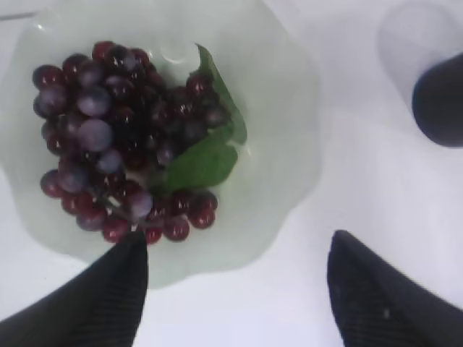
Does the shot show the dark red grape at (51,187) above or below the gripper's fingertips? Above.
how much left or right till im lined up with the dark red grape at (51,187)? Left: 108 mm.
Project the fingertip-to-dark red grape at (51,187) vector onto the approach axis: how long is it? 88 mm.
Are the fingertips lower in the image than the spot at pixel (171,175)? Yes.
